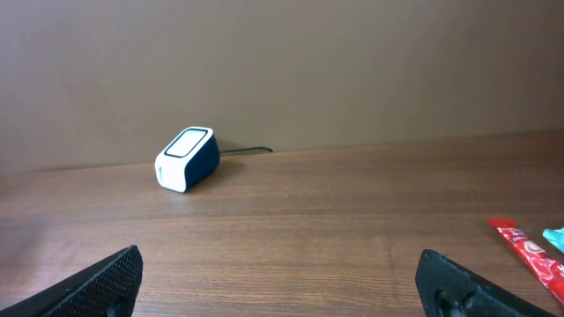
Q: Does the TCP fall short of the red stick seen at (x=524, y=251) after 8 cm along its heading? Reply YES or NO.
A: YES
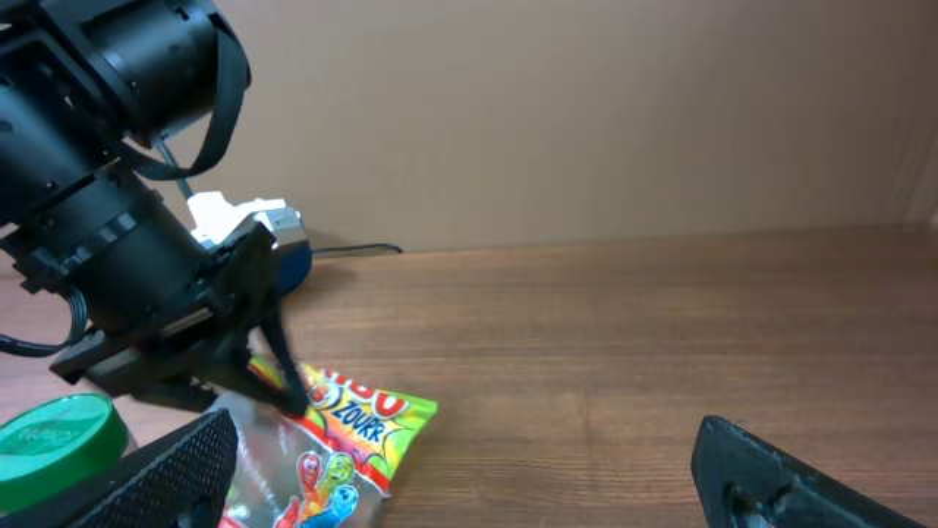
Q: Does the TCP fall short of the bag seen at (x=345, y=442) after 20 cm along its heading? Reply YES or NO.
A: NO
